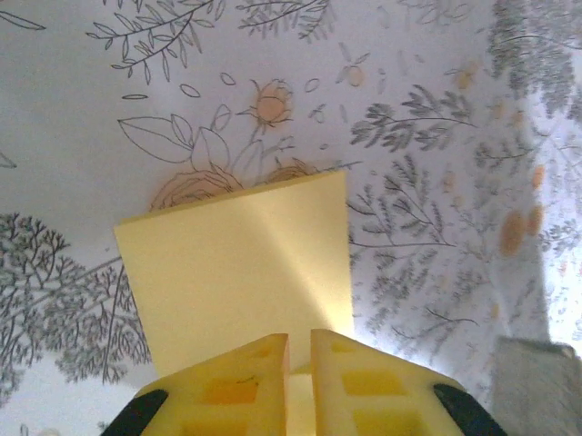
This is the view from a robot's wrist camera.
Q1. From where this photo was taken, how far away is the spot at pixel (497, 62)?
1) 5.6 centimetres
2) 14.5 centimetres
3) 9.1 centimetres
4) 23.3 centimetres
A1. 4

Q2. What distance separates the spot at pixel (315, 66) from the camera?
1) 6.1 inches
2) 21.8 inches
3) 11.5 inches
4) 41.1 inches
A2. 1

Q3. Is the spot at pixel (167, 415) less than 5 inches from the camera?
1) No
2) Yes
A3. 2

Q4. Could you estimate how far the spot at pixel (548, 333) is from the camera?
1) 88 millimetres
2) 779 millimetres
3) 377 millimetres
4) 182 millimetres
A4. 3

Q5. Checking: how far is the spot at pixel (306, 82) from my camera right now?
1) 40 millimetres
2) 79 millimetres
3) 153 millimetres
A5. 3

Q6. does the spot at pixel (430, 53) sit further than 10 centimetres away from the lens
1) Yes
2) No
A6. 1

